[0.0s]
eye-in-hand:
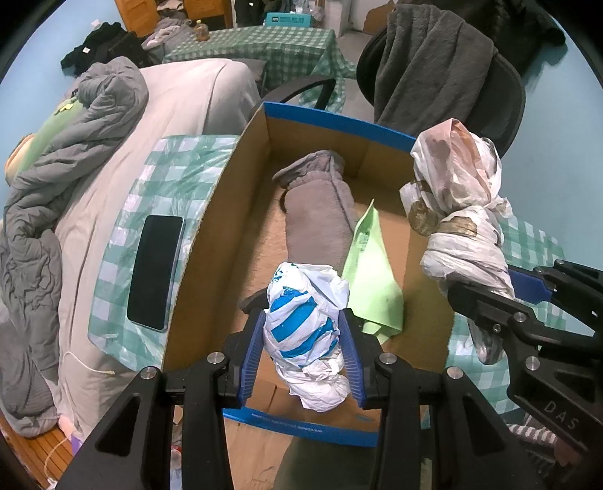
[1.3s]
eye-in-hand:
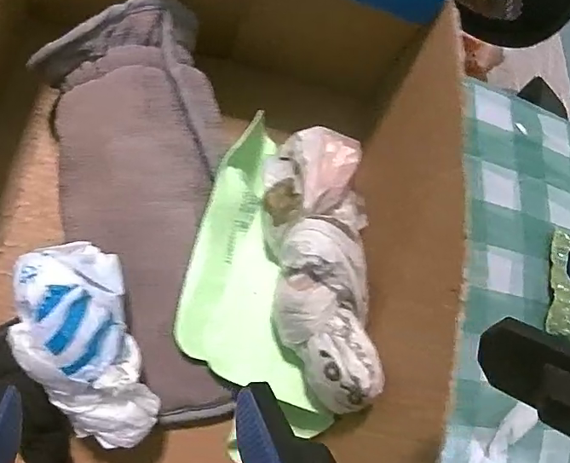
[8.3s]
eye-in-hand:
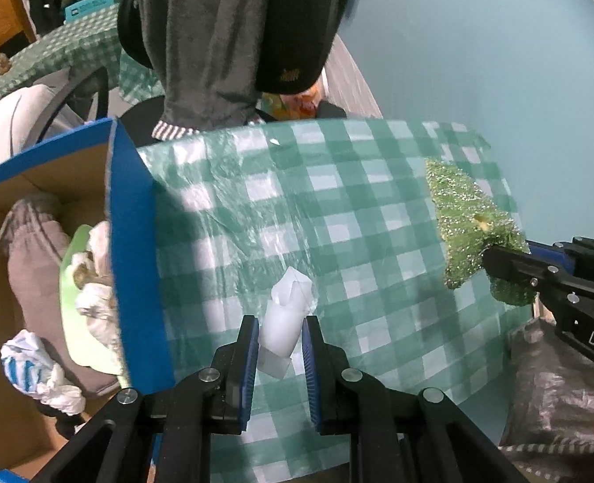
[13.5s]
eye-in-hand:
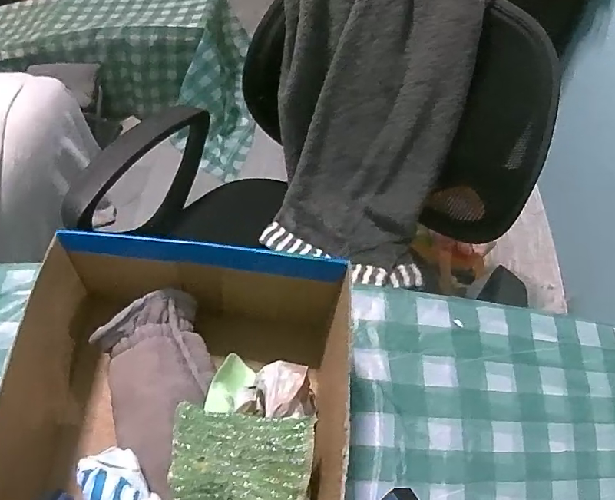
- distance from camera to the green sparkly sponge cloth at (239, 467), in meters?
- Approximately 0.284 m.
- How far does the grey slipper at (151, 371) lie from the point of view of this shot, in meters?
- Approximately 0.331 m.
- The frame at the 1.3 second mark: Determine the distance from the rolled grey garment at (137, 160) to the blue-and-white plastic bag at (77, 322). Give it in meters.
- Approximately 0.083 m.
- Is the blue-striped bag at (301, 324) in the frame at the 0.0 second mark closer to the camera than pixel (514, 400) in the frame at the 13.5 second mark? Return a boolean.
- True
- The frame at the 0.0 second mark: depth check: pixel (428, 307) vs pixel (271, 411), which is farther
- Pixel (428, 307).
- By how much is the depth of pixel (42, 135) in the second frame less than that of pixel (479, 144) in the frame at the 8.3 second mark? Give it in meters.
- 0.107 m.
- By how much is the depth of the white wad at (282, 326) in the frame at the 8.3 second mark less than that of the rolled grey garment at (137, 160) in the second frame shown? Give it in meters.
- 0.110 m.
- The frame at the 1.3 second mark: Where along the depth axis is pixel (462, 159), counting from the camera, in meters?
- Approximately 0.211 m.
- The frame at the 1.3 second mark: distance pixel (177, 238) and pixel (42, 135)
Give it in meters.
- Approximately 0.112 m.
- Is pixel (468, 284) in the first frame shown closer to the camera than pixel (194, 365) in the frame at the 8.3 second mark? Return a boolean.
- True
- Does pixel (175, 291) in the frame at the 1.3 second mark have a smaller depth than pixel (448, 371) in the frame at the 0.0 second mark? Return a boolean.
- False
